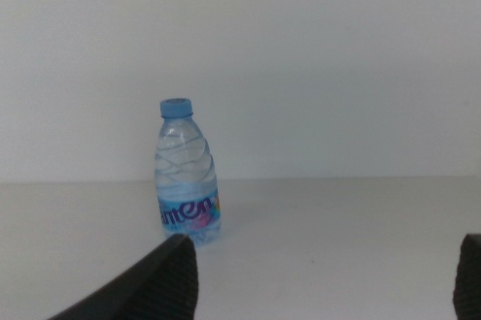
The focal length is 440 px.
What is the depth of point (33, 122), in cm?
65.6
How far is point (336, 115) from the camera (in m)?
0.630
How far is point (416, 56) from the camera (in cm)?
59.5
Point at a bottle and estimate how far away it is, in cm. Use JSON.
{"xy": [185, 177], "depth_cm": 46.5}
